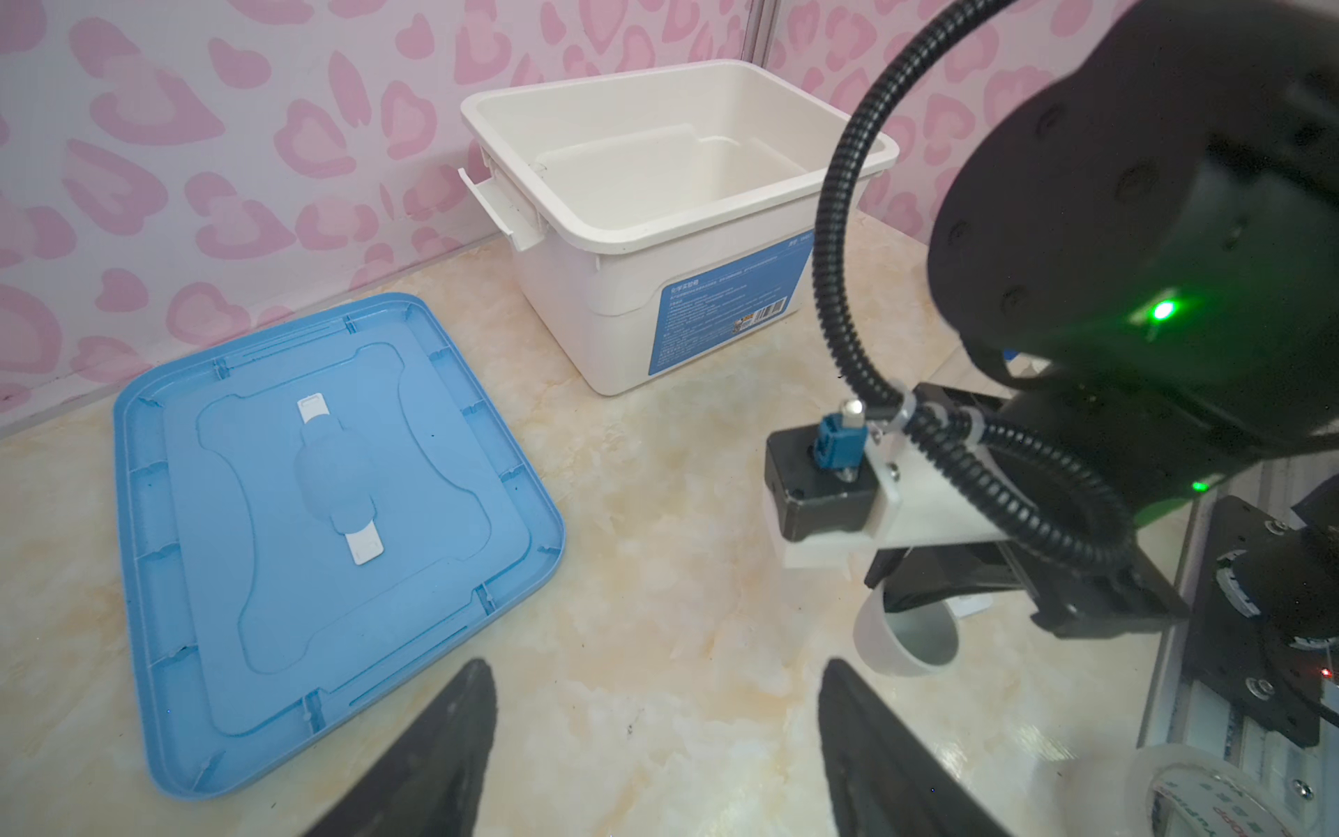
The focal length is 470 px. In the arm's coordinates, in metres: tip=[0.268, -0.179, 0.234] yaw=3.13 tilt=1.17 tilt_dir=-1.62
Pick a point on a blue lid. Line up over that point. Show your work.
Blue lid: at (341, 521)
Going straight down, the gripper lands at: (613, 789)
Error right in the picture ≈ -0.204 m
Error up in the picture ≈ 0.148 m
Picture right, in the arm's axes = (cos(yaw), sin(yaw)) = (cos(3.13), sin(3.13)) = (-1.000, 0.012)
Picture up, in the arm's axes = (-sin(yaw), cos(yaw)) = (-0.012, -1.000)
Move = error right * picture right + error up * picture up = -0.204 * (-1.000, 0.012) + 0.148 * (-0.012, -1.000) = (0.202, -0.150) m
Target = tip + move = (0.268, -0.179) + (0.202, -0.150) = (0.470, -0.329) m
Distance to move = sqrt(0.202^2 + (-0.150)^2) = 0.252 m
Lined up before the move (within 0.02 m)? 0.252 >= 0.02, so no
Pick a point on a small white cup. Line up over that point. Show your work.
Small white cup: at (904, 643)
Going straight down, the gripper lands at: (613, 789)
Error right in the picture ≈ 0.139 m
Error up in the picture ≈ 0.047 m
Picture right, in the arm's axes = (cos(yaw), sin(yaw)) = (cos(3.13), sin(3.13)) = (-1.000, 0.012)
Picture up, in the arm's axes = (-sin(yaw), cos(yaw)) = (-0.012, -1.000)
Move = error right * picture right + error up * picture up = 0.139 * (-1.000, 0.012) + 0.047 * (-0.012, -1.000) = (-0.140, -0.045) m
Target = tip + move = (0.268, -0.179) + (-0.140, -0.045) = (0.128, -0.224) m
Distance to move = sqrt((-0.140)^2 + (-0.045)^2) = 0.147 m
Lined up before the move (within 0.02 m)? 0.147 >= 0.02, so no
